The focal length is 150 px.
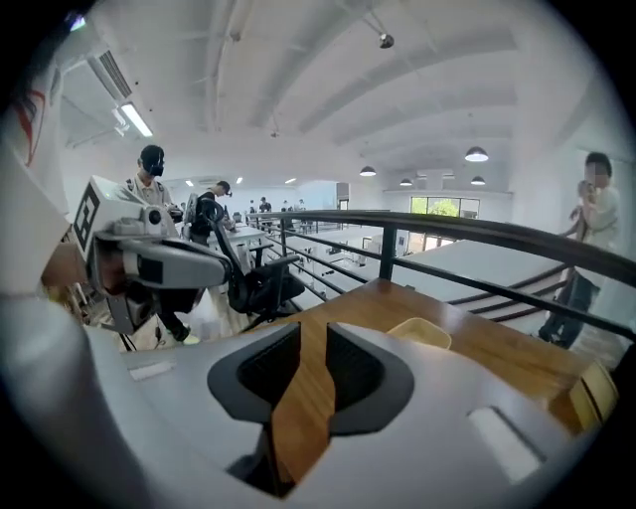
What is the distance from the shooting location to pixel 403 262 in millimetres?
671

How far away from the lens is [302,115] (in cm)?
298.7

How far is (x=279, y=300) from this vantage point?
39.14 inches

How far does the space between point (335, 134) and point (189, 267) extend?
5.10 meters

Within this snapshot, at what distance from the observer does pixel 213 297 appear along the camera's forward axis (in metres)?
1.69

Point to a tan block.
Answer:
[586, 393]

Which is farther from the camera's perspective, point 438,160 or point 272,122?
point 438,160

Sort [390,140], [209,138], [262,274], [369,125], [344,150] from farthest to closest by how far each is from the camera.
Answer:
[344,150]
[390,140]
[369,125]
[209,138]
[262,274]

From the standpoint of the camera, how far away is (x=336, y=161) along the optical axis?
182.42 inches

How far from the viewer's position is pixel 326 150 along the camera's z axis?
4317 mm

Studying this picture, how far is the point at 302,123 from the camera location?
330.6cm

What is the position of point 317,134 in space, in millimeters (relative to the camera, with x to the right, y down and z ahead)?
(-24, -3496, 3815)

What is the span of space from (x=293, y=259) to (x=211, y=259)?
86.7 centimetres

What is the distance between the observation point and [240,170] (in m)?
3.55

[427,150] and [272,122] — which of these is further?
[427,150]

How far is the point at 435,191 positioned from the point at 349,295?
643.0 cm

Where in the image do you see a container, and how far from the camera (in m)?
[425, 333], 0.293 m

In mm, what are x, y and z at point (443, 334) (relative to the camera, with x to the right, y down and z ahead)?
(277, 183, 250)

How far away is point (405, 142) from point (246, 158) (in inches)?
184.49
